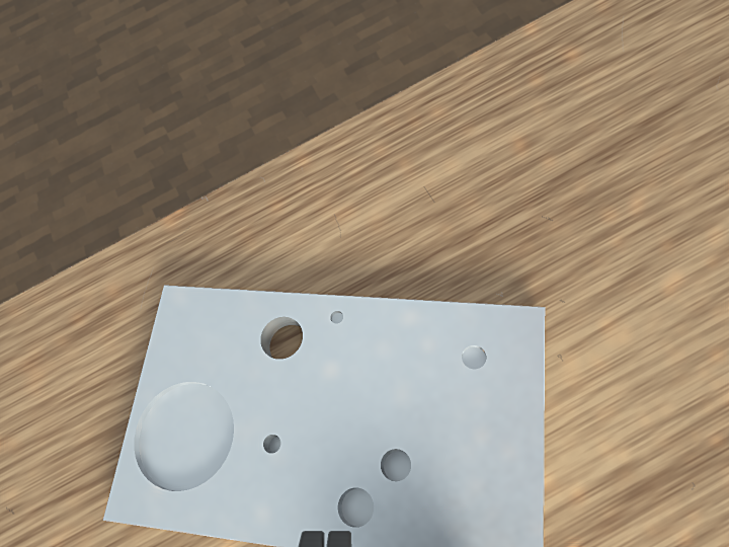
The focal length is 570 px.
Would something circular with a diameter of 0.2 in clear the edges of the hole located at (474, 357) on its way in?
yes
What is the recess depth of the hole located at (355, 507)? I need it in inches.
0.3 in
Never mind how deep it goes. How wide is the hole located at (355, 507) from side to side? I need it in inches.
0.6 in
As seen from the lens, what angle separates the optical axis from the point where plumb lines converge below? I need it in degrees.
24°
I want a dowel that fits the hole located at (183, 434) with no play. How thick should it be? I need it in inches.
2.0 in
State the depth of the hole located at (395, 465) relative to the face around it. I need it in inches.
0.4 in
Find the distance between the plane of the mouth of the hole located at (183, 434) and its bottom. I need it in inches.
0.2 in
